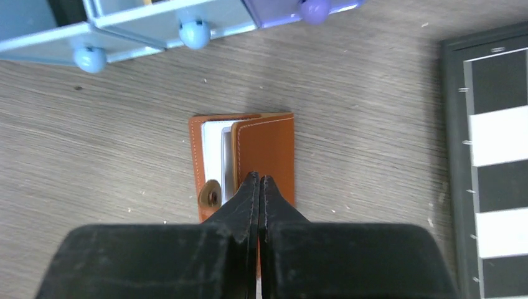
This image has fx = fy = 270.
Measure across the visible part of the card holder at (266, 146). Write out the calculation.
Actual span ≈ 8.3 cm
Edge pixels: (193, 168), (294, 160)
Span in pixels = √((294 − 193)² + (168 − 160)²) = 101 px
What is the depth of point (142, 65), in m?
0.214
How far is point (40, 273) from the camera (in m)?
0.270
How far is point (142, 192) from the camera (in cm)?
23.8
